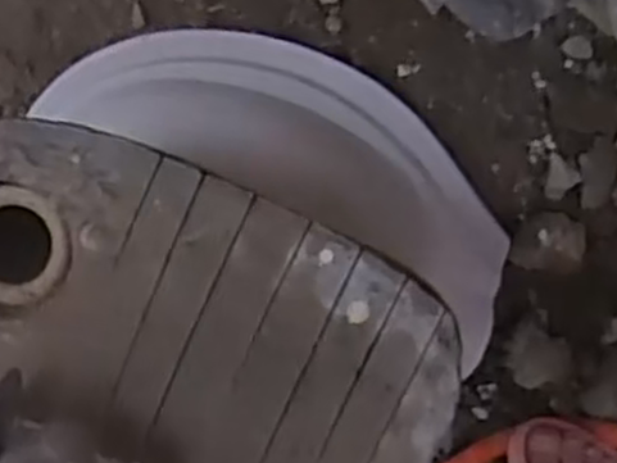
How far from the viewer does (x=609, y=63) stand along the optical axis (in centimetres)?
84.8

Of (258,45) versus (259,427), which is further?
(258,45)

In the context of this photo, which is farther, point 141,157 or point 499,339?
point 499,339

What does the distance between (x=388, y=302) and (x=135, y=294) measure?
5.68 inches

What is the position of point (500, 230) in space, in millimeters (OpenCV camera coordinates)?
(160, -1, 839)

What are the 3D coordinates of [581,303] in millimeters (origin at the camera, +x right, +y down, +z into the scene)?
(236, 62, 874)

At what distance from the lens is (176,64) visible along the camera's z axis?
0.814 metres

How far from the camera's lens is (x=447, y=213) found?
0.809 m

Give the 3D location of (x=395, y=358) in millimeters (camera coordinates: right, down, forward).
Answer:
(49, 71, 574)

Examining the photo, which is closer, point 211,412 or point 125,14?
point 211,412

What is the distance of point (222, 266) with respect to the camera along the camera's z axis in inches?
22.80

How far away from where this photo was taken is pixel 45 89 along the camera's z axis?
0.872m

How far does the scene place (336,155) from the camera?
0.795m

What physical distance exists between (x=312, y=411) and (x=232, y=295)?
0.081 meters

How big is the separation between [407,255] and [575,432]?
0.218 metres

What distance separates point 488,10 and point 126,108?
0.310 m

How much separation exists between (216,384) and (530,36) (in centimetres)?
45.3

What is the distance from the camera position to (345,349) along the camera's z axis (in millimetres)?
577

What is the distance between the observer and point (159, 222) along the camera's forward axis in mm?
578

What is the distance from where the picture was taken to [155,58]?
2.702 ft

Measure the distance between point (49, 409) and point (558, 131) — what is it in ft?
1.580
